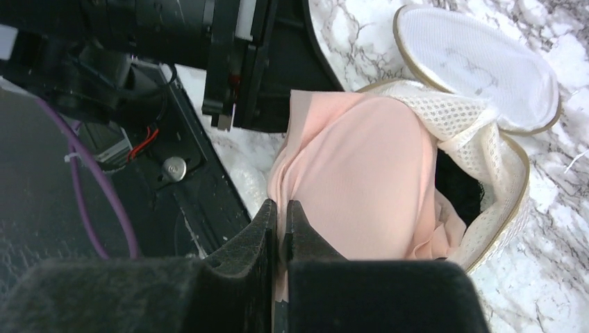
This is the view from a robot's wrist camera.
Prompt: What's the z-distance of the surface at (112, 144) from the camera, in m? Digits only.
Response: 0.361

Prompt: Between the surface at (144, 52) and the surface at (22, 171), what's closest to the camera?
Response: surface at (144, 52)

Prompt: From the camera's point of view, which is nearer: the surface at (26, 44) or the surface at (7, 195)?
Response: surface at (26, 44)

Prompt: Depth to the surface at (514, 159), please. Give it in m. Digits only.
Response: 0.207

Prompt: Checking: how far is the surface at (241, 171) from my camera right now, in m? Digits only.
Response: 0.334

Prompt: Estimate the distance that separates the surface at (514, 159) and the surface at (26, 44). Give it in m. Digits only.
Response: 0.356

